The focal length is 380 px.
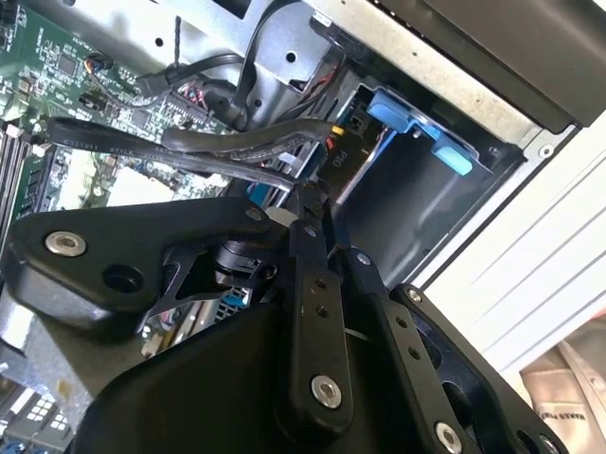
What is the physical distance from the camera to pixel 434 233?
0.588 feet

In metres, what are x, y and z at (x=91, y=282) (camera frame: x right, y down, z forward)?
(-0.037, 0.010, 0.065)

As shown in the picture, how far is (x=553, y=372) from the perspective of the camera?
1.874ft

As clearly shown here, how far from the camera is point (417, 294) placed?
4.54 inches

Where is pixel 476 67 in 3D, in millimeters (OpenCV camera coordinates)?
(58, -53, 123)

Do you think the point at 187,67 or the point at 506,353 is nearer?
the point at 187,67

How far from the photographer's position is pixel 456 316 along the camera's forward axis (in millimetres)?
392

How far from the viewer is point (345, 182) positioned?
16.0cm

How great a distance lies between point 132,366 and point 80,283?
0.017 metres

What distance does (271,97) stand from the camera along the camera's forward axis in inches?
11.24

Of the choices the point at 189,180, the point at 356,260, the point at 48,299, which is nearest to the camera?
the point at 48,299

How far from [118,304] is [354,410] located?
0.047 metres

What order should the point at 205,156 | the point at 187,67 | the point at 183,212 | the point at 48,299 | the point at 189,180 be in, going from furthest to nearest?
the point at 189,180 > the point at 187,67 > the point at 205,156 > the point at 183,212 > the point at 48,299

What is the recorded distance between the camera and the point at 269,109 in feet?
0.950

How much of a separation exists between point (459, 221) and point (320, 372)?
4.62 inches

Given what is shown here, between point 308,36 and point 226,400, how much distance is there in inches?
6.80

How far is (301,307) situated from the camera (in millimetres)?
81

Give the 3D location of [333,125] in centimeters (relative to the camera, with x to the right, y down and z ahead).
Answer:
(1.3, -4.0, 14.7)

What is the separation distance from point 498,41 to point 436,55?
0.019 metres

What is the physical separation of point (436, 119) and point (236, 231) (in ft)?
0.306

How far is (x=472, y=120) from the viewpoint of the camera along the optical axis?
13.9 centimetres

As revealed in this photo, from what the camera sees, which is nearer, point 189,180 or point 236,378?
point 236,378
